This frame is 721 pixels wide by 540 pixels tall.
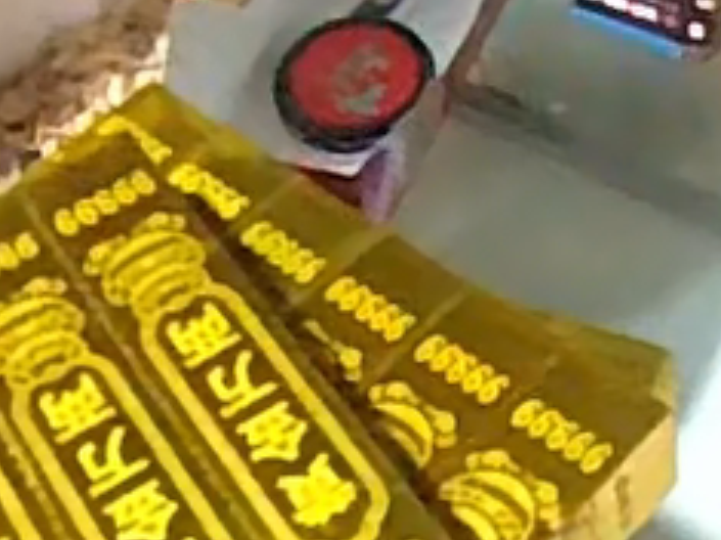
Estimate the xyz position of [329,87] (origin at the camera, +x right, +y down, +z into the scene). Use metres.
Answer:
(-0.013, -0.077, 0.733)

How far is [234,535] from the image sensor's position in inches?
18.85

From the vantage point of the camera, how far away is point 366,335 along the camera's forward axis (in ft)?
1.866

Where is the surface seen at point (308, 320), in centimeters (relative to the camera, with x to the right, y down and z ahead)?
(-1.7, 1.6, 57.8)

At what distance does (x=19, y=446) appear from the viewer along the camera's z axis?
20.04 inches

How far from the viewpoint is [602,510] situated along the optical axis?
1.723 ft

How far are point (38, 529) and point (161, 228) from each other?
10.7cm

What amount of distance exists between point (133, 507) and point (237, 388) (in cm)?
4.5

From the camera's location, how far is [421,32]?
760 millimetres

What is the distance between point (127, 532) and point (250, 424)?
44 millimetres

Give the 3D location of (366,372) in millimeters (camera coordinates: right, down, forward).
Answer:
(2, 32, 558)

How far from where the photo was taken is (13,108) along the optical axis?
0.758 meters

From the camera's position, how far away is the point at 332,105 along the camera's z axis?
0.728m

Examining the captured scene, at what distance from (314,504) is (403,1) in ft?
1.141

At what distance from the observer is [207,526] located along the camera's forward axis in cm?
48.2

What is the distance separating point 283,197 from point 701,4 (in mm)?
221

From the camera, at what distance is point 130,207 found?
558 mm
